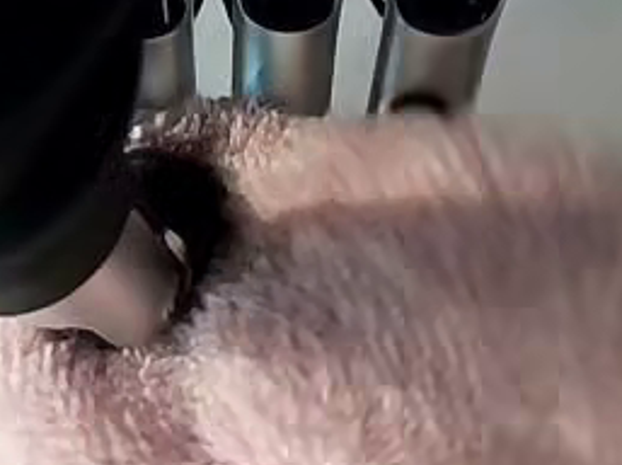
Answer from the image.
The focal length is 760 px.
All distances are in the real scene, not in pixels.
Q: Based on this photo, what's the distance between the spot at pixel (344, 95) and the spot at pixel (468, 30)?
A: approximately 0.179 meters
Q: What is the distance between the camera and the spot at pixel (124, 274)?
A: approximately 0.105 meters
Q: which one closer to camera, the spot at pixel (468, 30) or the spot at pixel (344, 95)?
A: the spot at pixel (468, 30)
